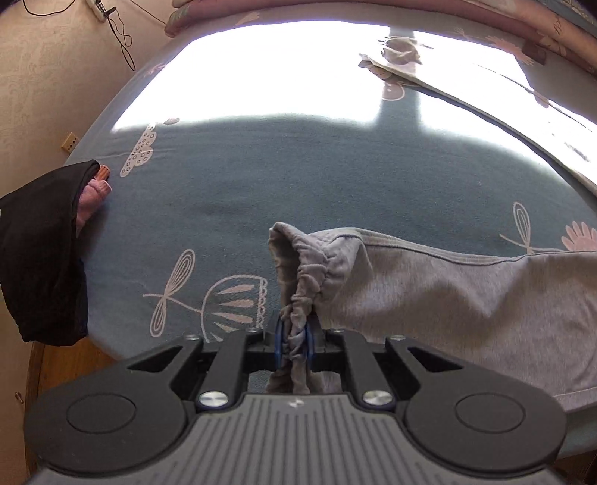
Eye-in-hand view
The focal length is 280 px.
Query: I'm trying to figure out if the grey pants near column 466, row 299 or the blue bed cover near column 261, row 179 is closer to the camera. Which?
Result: The grey pants.
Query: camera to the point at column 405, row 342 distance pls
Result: Around 9 centimetres.
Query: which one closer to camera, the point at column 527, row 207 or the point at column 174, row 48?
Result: The point at column 527, row 207.
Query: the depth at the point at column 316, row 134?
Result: Around 37 centimetres.
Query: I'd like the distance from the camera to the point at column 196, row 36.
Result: Around 66 centimetres.
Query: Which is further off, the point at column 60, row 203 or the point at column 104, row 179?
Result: The point at column 104, row 179.
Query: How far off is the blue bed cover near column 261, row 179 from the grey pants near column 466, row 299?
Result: Around 28 centimetres.
